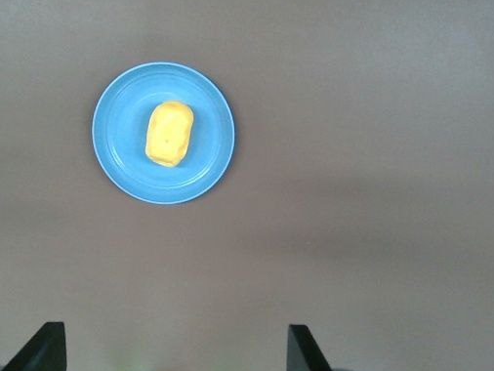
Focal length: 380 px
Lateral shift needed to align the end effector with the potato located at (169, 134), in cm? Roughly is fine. left 3 centimetres
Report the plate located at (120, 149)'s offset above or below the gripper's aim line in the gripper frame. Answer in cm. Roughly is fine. up 8 centimetres
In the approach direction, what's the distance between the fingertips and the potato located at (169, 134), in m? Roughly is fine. 0.35 metres
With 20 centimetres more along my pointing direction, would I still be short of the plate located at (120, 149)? yes
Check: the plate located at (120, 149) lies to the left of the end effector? yes
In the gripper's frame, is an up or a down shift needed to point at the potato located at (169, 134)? up
